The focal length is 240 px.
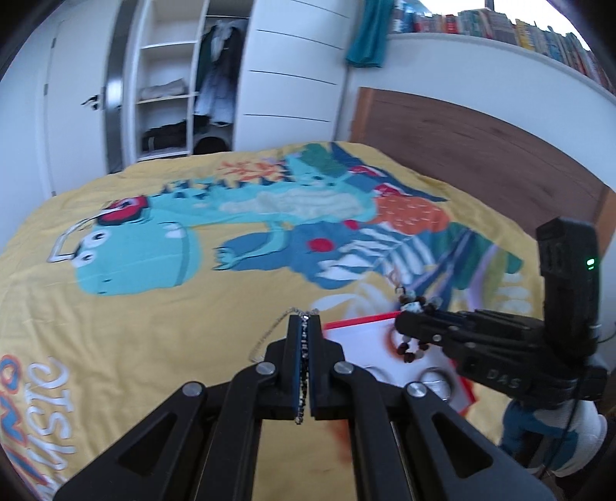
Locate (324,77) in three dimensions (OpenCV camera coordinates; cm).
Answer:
(13.3, -124.5, 126.3)

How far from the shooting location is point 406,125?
3.341ft

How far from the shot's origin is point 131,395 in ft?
0.716

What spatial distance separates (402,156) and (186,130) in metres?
1.326

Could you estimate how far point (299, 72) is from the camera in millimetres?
1178

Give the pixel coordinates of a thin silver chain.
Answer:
(304,349)

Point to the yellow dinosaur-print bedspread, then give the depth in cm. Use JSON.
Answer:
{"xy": [154, 320], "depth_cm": 31.8}

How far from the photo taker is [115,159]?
1.232 meters

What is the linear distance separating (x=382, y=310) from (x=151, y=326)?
0.404 meters

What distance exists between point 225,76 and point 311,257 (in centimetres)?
133.4

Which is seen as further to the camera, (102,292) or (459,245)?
(459,245)

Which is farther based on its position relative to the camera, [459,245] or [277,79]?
[277,79]

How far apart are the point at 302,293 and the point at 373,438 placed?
37.5 centimetres

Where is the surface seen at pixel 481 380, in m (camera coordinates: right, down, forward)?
(0.091, 0.062, 0.084)

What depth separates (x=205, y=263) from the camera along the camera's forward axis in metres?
0.446

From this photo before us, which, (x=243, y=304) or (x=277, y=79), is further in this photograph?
(x=277, y=79)

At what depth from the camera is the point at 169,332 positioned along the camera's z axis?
0.311 metres

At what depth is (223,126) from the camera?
1367 millimetres

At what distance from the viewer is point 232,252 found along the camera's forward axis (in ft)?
1.584
